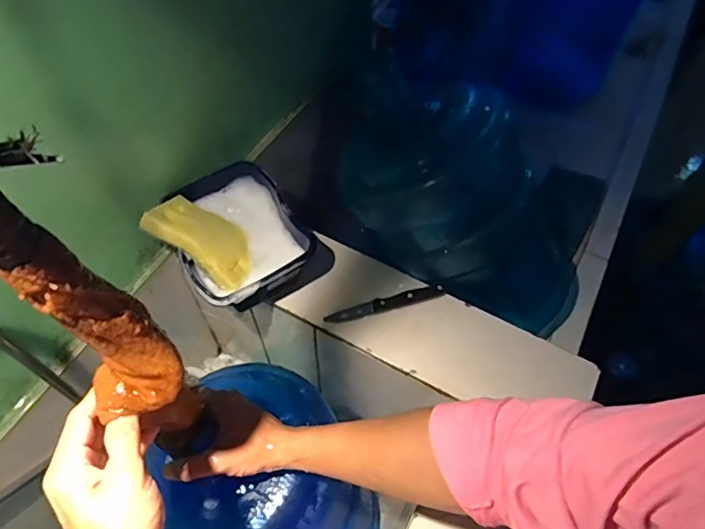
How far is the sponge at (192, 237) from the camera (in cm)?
67.2
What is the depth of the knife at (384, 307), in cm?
69.9
